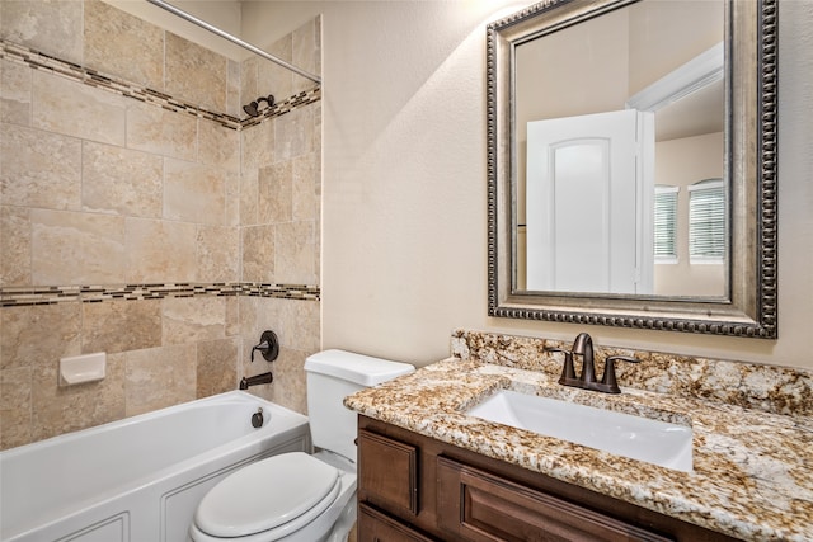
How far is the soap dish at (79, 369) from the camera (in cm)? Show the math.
Endpoints: (58, 372), (106, 365)
Real span ≈ 20.8 cm
Apparent span = √((106 - 58)² + (372 - 365)²) = 49 px
Focal length ≈ 380 px
Distance = focal length · real span / apparent span = 380 · 20.8 / 49 = 161.3 cm
